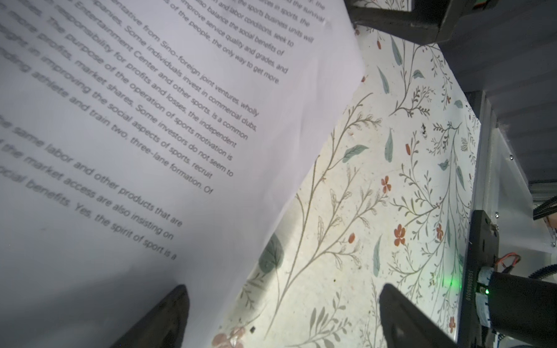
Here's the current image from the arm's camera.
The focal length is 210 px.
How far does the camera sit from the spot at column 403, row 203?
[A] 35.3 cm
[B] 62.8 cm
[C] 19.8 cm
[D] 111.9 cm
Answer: [C] 19.8 cm
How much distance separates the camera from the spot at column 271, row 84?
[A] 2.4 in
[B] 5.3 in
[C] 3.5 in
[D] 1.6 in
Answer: [B] 5.3 in
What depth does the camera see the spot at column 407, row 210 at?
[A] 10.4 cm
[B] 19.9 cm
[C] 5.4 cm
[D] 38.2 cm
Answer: [B] 19.9 cm
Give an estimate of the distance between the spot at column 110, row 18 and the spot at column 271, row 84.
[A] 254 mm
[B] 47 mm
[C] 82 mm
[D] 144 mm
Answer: [C] 82 mm
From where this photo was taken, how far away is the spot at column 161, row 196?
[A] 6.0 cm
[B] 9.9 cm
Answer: [B] 9.9 cm
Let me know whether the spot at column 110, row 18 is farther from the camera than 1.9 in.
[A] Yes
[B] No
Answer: [A] Yes
